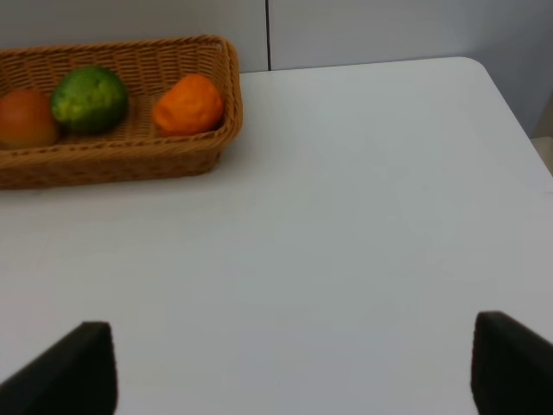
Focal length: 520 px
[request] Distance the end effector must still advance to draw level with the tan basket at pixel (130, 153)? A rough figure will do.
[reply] The tan basket at pixel (130, 153) is 15 inches ahead.
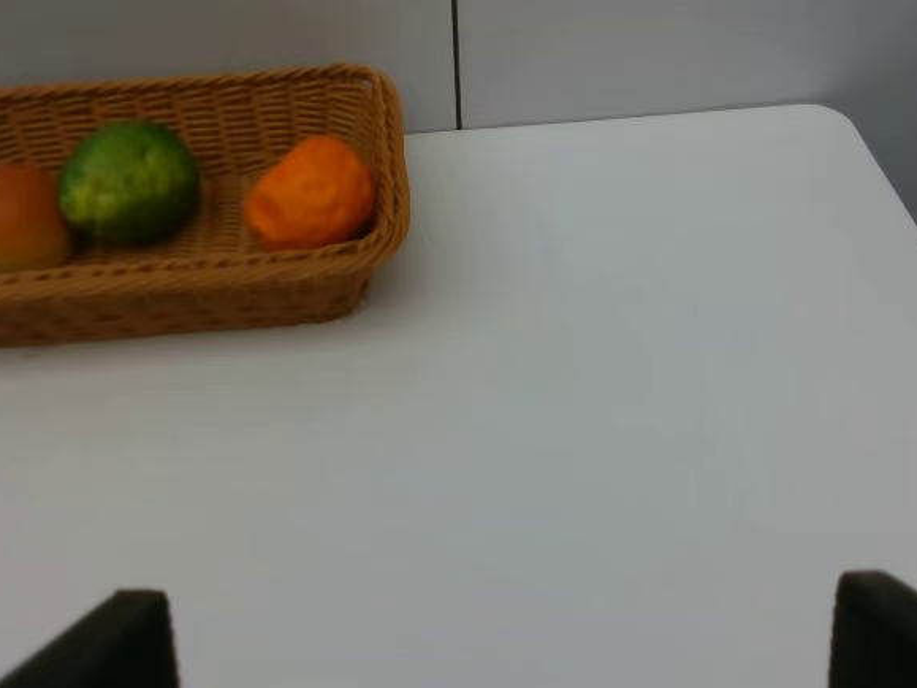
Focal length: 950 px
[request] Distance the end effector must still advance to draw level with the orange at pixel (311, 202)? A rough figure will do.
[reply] The orange at pixel (311, 202) is 16 inches ahead.
